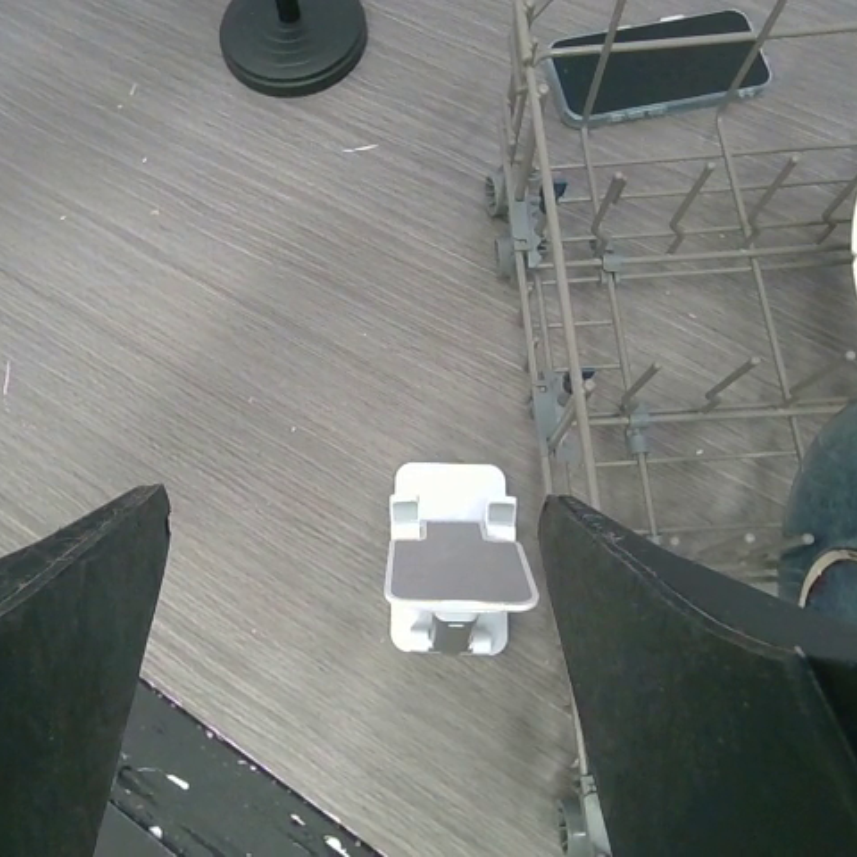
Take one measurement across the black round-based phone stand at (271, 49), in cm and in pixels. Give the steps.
Real size ≈ 10.9 cm
Edge pixels: (220, 49), (365, 49)
Size in pixels = 365 − 220 = 145 px
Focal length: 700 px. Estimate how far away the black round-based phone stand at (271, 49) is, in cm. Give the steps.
Depth = focal length × real size ÷ size in pixels = 700 × 10.9 ÷ 145 = 52.6 cm
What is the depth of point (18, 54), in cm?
55.1
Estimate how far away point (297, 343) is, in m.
0.459
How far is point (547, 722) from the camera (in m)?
0.383
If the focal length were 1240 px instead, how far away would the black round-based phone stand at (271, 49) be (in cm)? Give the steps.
Depth = focal length × real size ÷ size in pixels = 1240 × 10.9 ÷ 145 = 93.2 cm
